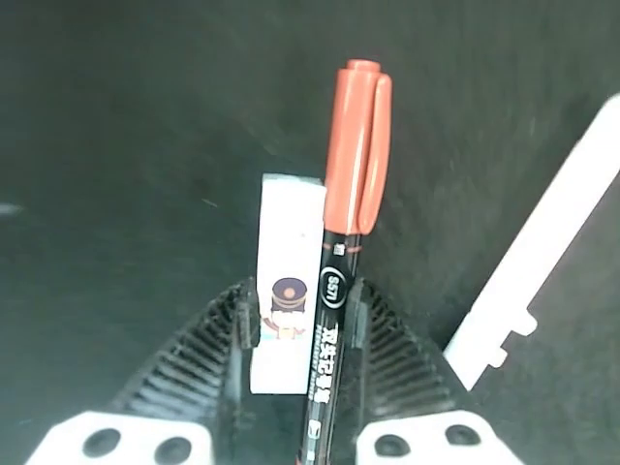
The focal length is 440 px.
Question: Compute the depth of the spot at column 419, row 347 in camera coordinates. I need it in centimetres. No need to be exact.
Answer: The depth is 10 cm.

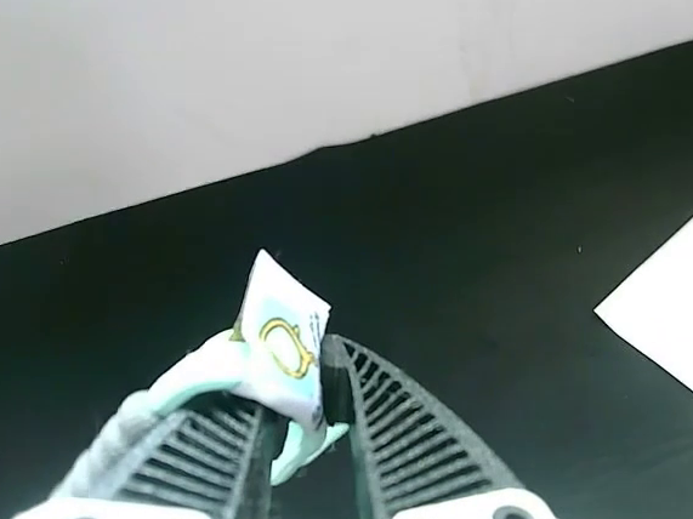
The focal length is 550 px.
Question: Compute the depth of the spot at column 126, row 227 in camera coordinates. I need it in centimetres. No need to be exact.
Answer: The depth is 47 cm.

